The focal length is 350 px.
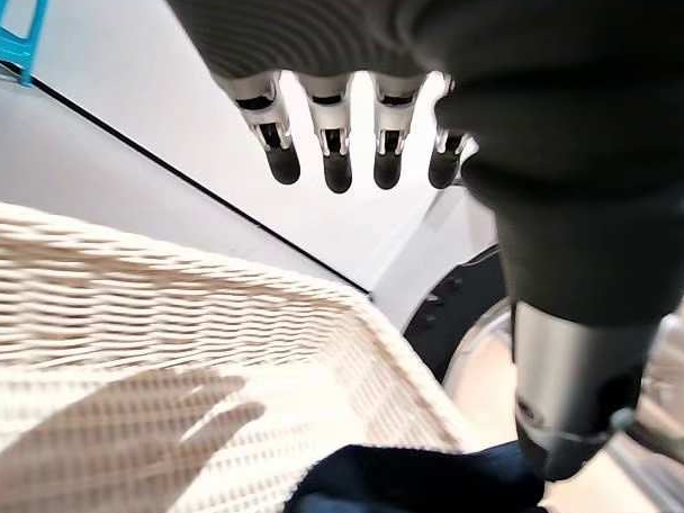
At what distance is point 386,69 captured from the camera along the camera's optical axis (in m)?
0.080

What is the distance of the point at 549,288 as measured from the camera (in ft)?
0.204

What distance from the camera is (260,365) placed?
0.826ft

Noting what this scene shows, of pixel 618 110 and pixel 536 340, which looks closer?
pixel 618 110

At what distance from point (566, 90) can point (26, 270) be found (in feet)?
0.629

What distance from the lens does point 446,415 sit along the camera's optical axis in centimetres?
24.5

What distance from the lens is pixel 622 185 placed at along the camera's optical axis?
0.050 m

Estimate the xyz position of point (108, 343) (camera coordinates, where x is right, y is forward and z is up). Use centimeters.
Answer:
(-12.2, 18.2, -4.6)

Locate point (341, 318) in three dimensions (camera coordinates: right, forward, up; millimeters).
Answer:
(0, 290, -52)

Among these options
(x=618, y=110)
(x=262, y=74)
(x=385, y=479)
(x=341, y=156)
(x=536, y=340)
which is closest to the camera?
(x=618, y=110)

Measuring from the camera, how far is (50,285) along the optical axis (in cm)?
15.5

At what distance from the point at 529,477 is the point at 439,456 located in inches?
1.36

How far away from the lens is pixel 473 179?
6.5 cm

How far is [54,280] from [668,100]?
0.203 meters

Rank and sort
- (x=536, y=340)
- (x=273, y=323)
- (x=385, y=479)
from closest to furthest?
(x=536, y=340) < (x=385, y=479) < (x=273, y=323)

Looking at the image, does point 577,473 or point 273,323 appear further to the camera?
point 273,323

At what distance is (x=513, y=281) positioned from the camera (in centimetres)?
6.8

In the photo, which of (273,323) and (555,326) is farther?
(273,323)

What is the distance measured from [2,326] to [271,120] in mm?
146

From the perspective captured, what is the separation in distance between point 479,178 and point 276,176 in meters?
0.117

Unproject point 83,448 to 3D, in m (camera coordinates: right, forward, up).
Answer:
(-0.113, 0.150, -0.084)

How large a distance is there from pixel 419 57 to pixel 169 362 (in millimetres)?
209

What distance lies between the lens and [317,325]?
0.276 meters
